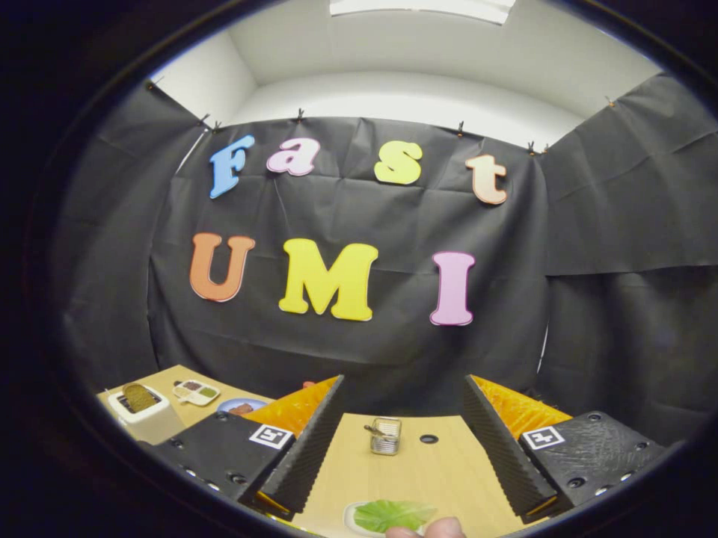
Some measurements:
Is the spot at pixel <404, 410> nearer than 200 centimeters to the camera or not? yes
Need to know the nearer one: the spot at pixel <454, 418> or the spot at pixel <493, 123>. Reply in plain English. Of the spot at pixel <454, 418> and the spot at pixel <493, 123>, the one in front from the camera's view is the spot at pixel <454, 418>.
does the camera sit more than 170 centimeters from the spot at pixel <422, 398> no
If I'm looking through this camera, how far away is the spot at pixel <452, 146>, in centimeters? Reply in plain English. The spot at pixel <452, 146> is at a depth of 94.4 centimeters.
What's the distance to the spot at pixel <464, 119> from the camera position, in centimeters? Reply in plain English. Looking through the camera, the spot at pixel <464, 119> is about 94.4 centimeters away.
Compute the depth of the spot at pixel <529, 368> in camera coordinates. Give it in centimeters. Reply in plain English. The estimated depth of the spot at pixel <529, 368> from the camera is 74.4 centimeters.
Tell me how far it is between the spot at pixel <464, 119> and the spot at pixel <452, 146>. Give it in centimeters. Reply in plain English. The distance separating the spot at pixel <464, 119> and the spot at pixel <452, 146> is roughly 25.2 centimeters.
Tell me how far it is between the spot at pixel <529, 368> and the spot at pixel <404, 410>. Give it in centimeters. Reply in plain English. A straight line from the spot at pixel <529, 368> to the spot at pixel <404, 410> would be 57.8 centimeters long.
